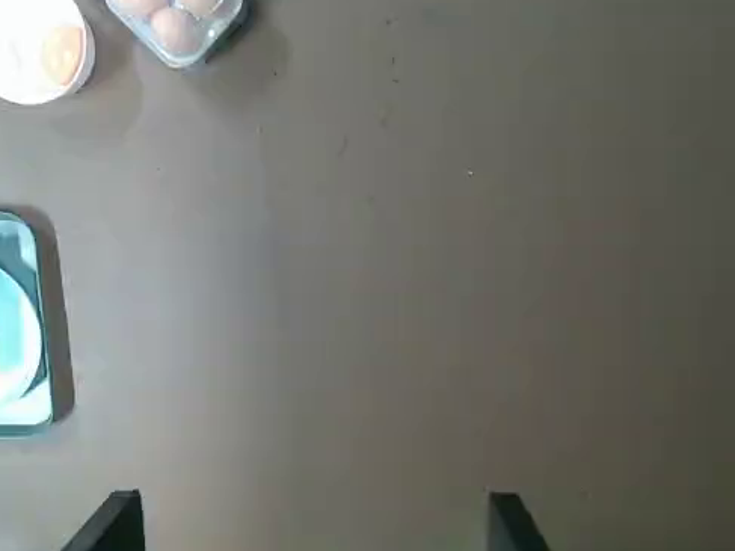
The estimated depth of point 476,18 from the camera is 0.579 m.
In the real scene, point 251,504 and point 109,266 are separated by 0.312 m, point to point.
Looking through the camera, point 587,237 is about 0.613 m away.
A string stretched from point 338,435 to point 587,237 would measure 0.341 m.
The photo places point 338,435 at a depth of 0.647 m.
